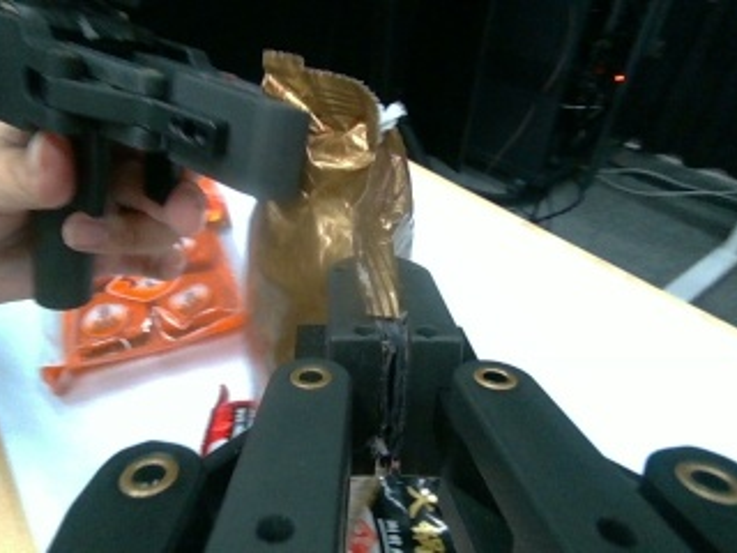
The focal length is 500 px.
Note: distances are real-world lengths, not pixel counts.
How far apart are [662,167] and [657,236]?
20.35 inches

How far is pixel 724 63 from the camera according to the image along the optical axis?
5.990ft

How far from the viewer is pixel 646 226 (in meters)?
1.76

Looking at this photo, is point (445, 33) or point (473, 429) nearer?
point (473, 429)

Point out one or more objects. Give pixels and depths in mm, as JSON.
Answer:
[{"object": "gold packet", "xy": [337, 201], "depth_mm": 117}]

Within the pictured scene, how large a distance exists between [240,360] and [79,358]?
0.12 m

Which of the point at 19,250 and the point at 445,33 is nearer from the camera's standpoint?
the point at 19,250

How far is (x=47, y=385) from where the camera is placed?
351mm

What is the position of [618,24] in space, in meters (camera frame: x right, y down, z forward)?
(0.896, -0.911, 1.881)

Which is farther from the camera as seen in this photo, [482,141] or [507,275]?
[482,141]

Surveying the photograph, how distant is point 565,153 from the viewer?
5.940ft

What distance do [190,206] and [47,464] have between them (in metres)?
0.23

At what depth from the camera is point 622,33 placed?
1.87m

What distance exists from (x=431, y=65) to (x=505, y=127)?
0.30m

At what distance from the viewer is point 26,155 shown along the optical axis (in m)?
0.16

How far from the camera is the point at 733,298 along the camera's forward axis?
149.6 centimetres

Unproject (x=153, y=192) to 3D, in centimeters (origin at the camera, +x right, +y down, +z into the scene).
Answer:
(-8.5, -3.3, 19.0)

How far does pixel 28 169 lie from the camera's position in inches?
6.26
